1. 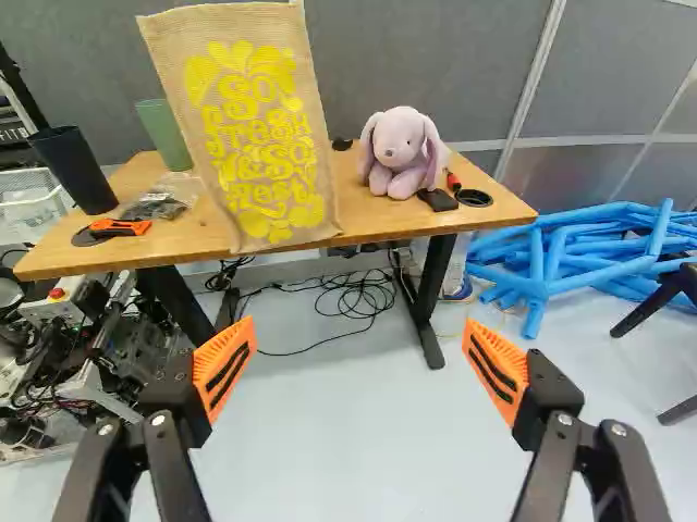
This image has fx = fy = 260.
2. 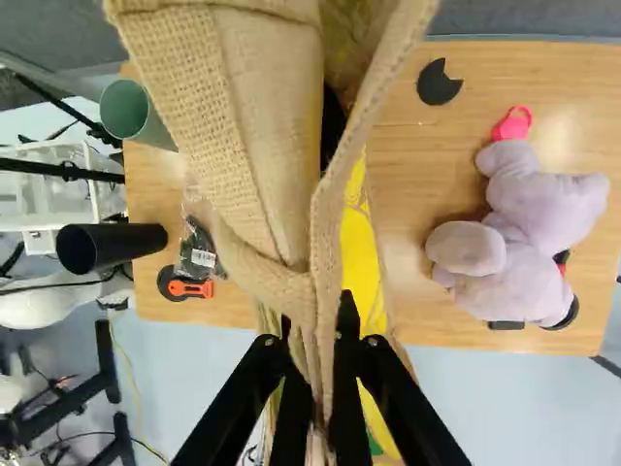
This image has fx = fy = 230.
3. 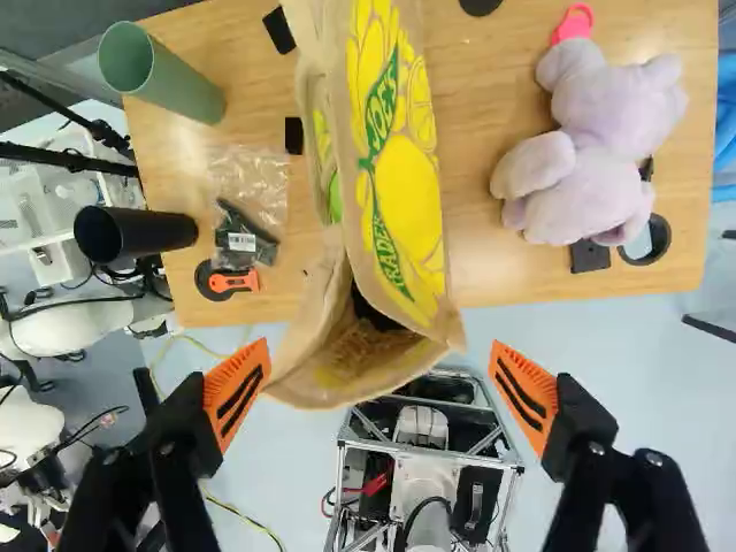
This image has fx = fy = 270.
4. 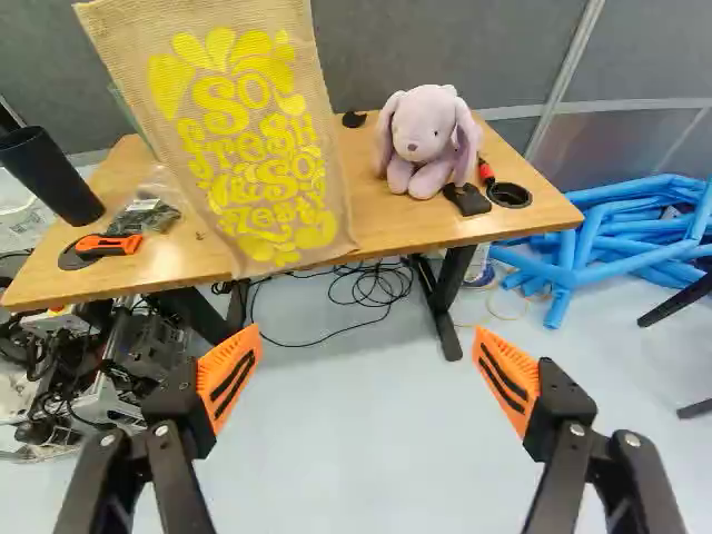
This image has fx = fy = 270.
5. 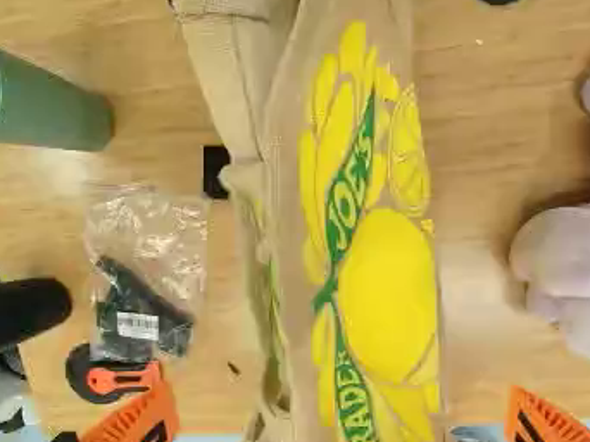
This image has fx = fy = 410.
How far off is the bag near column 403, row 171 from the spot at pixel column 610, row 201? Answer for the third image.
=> 254 millimetres
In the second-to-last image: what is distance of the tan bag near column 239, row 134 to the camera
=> 299 millimetres
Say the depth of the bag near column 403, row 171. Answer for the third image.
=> 373 millimetres
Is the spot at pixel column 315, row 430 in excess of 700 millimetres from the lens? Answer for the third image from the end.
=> Yes
